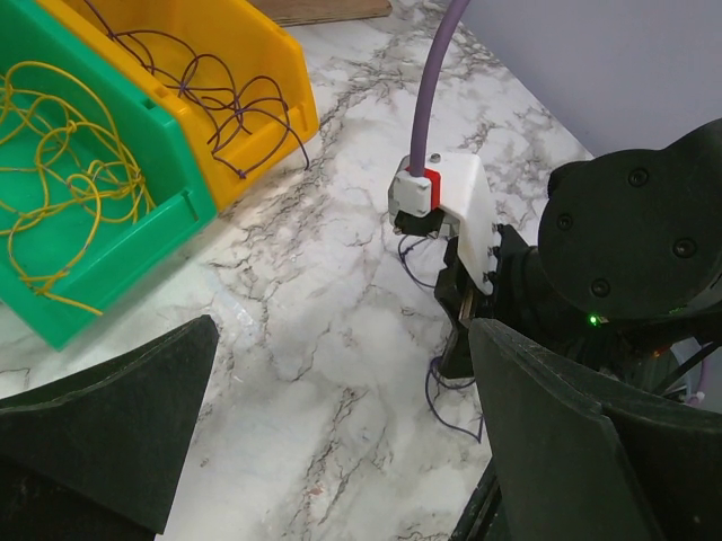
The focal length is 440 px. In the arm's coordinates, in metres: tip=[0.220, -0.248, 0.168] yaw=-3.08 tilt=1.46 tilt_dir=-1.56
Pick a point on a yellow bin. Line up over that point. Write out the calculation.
Yellow bin: pixel (227, 28)
Spot straight below the gripper: (244, 432)
Error right in the picture ≈ -0.070 m
Error up in the picture ≈ 0.262 m
Picture right, in the arm's axes = (cos(yaw), sin(yaw)) = (cos(-3.08), sin(-3.08)) = (-0.998, -0.062)
Picture up, in the arm's axes = (-sin(yaw), cos(yaw)) = (0.062, -0.998)
Move = error right × picture right + error up × picture up = -0.070 × (-0.998, -0.062) + 0.262 × (0.062, -0.998) = (0.086, -0.257) m
Target = tip + move = (0.220, -0.248) + (0.086, -0.257) = (0.306, -0.505) m
Length of the move = √(0.086² + (-0.257)²) = 0.271 m
Lined up before moving (within 0.02 m)? 0.271 ≥ 0.02, so no
